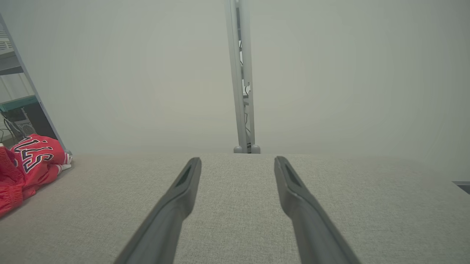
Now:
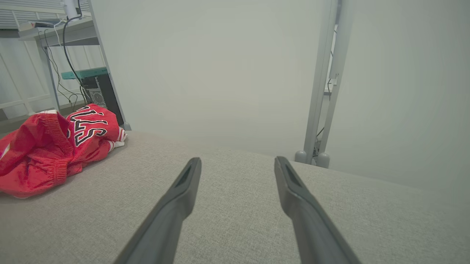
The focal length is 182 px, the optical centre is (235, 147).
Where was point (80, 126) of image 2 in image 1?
[27, 154]
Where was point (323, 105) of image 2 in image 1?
[245, 106]
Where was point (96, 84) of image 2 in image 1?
[23, 115]
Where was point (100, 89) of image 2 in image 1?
[28, 120]
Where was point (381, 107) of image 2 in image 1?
[284, 103]
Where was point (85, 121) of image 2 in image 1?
[31, 149]
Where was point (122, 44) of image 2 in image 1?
[51, 72]
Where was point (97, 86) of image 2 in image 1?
[25, 118]
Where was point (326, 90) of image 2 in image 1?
[245, 93]
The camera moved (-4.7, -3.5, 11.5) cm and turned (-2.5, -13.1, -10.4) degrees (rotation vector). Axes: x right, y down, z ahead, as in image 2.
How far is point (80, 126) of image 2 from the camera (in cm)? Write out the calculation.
Same point in image 1: (27, 154)
Lens distortion: too large to triangulate
Depth by eye ≈ 34.7 cm
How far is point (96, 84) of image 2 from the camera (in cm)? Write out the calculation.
Same point in image 1: (23, 115)
Lens distortion: too large to triangulate
Depth by eye ≈ 135.6 cm
